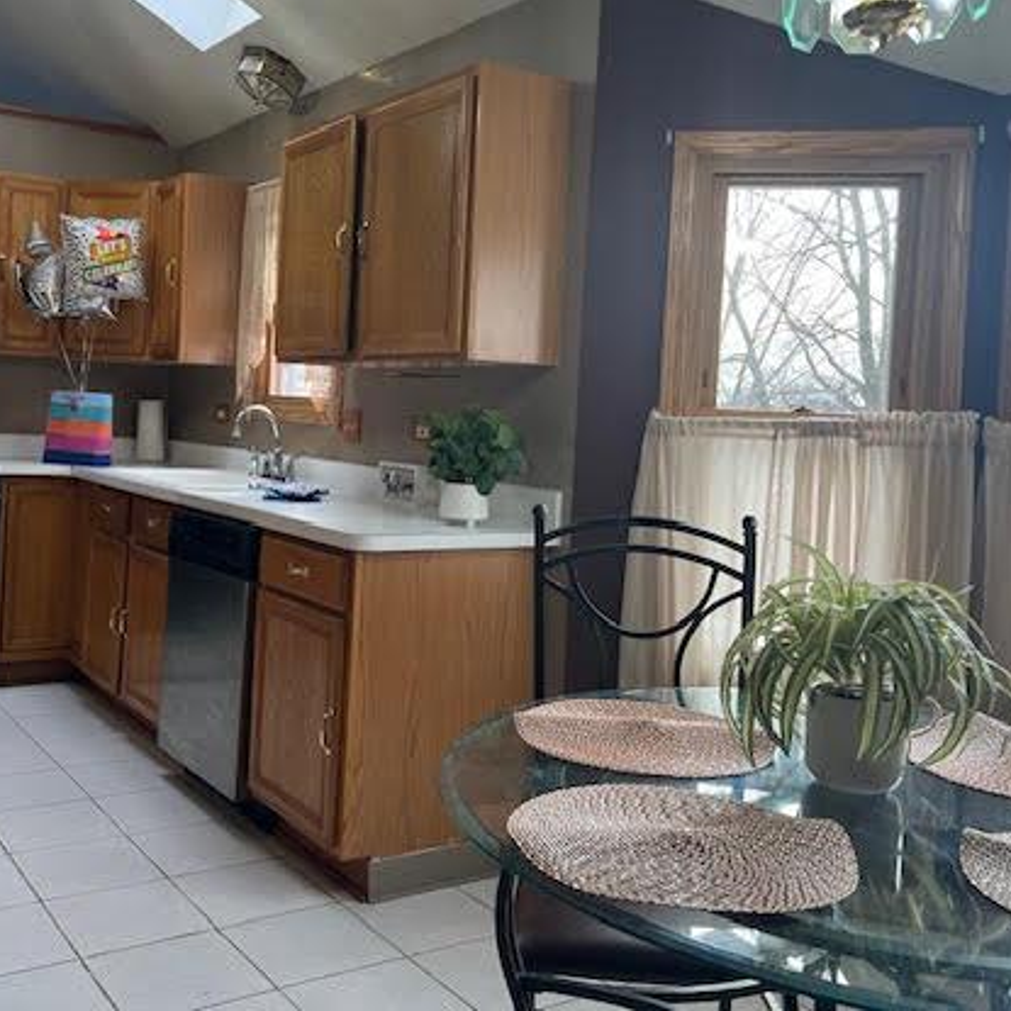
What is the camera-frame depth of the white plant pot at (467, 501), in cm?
290.8
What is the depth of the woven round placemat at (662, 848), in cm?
117.5
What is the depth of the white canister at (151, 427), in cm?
528.5
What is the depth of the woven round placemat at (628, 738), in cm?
160.5
